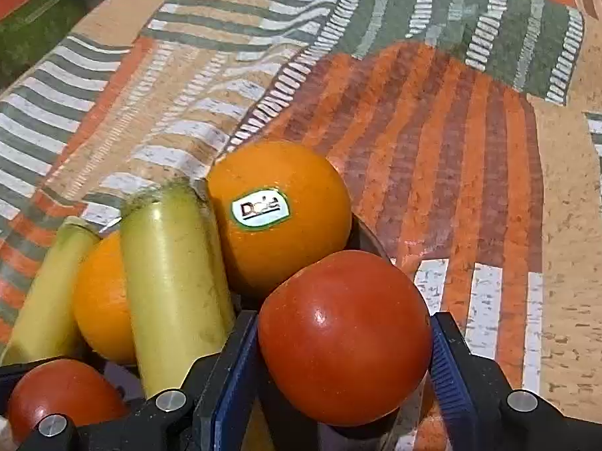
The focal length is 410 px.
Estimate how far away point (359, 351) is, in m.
0.094
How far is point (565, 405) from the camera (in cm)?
12.4
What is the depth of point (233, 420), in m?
0.080
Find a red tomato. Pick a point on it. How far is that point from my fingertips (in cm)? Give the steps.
Where the fingertips would meet: pixel (345, 337), depth ≈ 12.9 cm
Red tomato: pixel (345, 333), depth ≈ 9.4 cm
Ahead = object depth - fingertip depth = 9.4 - 12.9 = -3.5 cm
Right of the fingertips ≈ 0.0 cm
Down from the fingertips ≈ -1.1 cm
Straight-line distance = √(ahead² + right² + down²) = √((-3.5)² + 0.0² + (-1.1)²) = 3.7 cm
